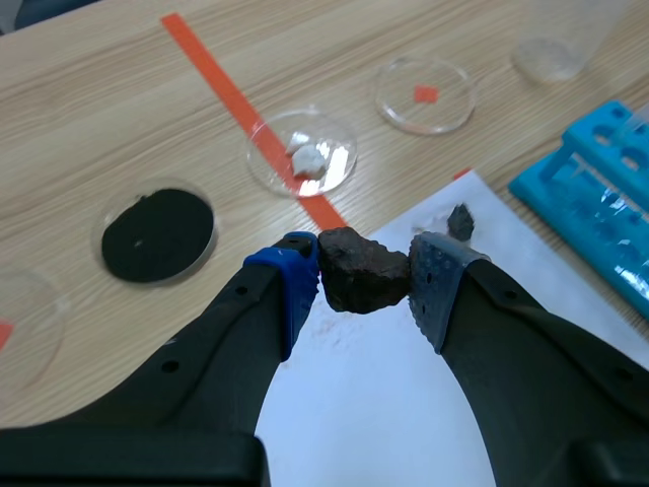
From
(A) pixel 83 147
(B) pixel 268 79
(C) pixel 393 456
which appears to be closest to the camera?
(C) pixel 393 456

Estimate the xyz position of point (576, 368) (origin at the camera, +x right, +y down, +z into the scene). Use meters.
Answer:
(0.046, 0.022, 0.073)

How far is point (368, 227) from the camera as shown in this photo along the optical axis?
303mm

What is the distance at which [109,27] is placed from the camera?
1.322ft

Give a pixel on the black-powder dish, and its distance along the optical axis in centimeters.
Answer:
(157, 233), 29.5 centimeters

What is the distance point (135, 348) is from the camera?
260mm

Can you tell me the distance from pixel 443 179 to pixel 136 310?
25.2 centimetres

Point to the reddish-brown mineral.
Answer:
(357, 283)

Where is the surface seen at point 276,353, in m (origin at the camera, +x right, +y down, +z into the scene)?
(-0.016, 0.031, 0.121)

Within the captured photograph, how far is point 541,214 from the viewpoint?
0.301 m

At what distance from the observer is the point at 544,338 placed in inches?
3.19

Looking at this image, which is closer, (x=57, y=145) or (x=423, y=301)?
(x=423, y=301)

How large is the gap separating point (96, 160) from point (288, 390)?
0.246 metres

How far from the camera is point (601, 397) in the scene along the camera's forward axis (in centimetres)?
6.7

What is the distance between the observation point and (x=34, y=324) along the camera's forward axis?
26.6cm

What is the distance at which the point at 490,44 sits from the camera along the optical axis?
0.399 meters

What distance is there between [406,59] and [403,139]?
0.335ft

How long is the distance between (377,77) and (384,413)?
0.294 m

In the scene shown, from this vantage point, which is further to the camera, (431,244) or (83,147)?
(83,147)
